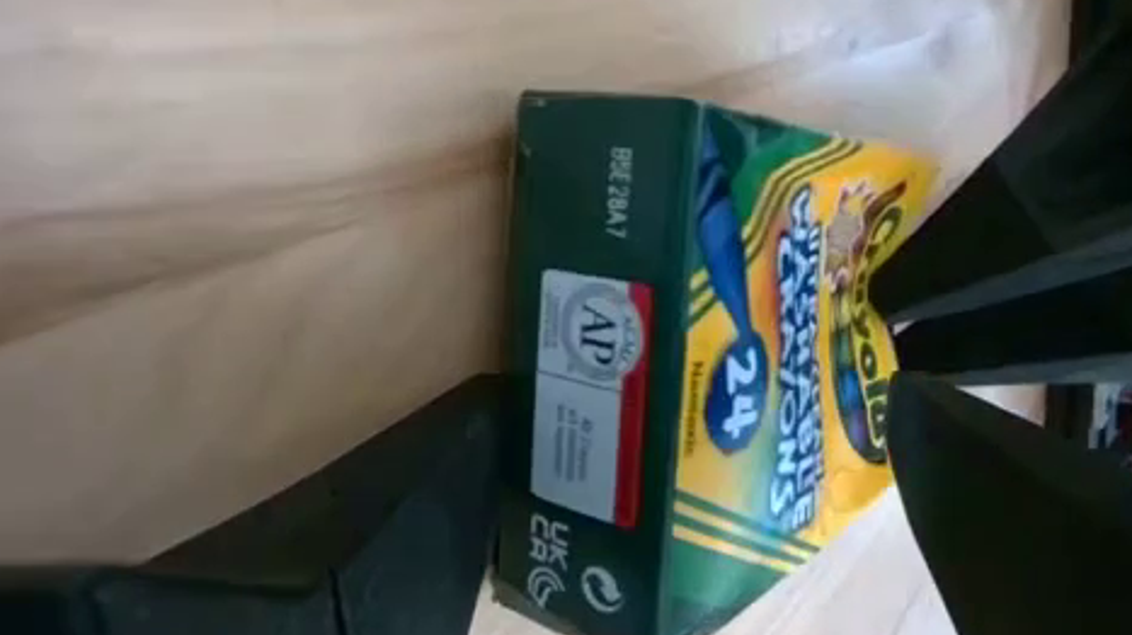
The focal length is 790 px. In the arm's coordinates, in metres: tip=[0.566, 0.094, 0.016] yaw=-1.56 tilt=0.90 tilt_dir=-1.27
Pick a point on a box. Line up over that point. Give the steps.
Box: pixel (709, 219)
Where the gripper would land: (697, 401)
Offset right in the image ~ -0.008 m
Offset up in the image ~ 0.026 m
Image right, in the arm's axes = (cos(yaw), sin(yaw)) = (cos(-1.56), sin(-1.56)) = (0.011, -1.000)
Image up, in the arm's axes = (-sin(yaw), cos(yaw)) = (1.000, 0.011)
Move = offset right * image right + offset up * image up = -0.008 * (0.011, -1.000) + 0.026 * (1.000, 0.011) = (0.026, 0.008) m
Goal = tip + move = (0.566, 0.094) + (0.026, 0.008) = (0.592, 0.102) m
Distance to move = sqrt(0.026**2 + 0.008**2) = 0.027 m
Lined up before moving (within 0.02 m)? 0.027 >= 0.02, so no
